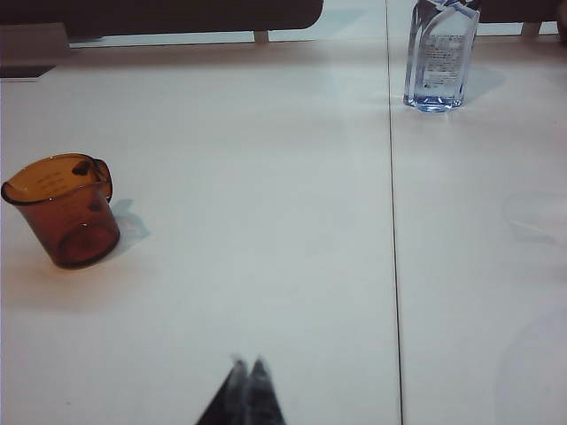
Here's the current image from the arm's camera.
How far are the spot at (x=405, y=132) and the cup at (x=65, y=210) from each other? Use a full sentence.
Going straight from the spot at (x=405, y=132) to the cup at (x=65, y=210) covers 30.4 cm.
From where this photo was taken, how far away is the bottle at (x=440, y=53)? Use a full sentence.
In camera coordinates, the bottle at (x=440, y=53) has a depth of 38.6 cm.
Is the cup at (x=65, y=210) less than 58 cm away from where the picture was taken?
yes
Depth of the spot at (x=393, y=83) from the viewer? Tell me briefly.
The scene depth at the spot at (x=393, y=83) is 49.2 cm.
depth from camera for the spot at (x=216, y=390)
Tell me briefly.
The spot at (x=216, y=390) sits 20.9 cm from the camera.
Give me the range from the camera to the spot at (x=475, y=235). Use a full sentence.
Seen from the camera, the spot at (x=475, y=235) lies at a depth of 28.0 cm.
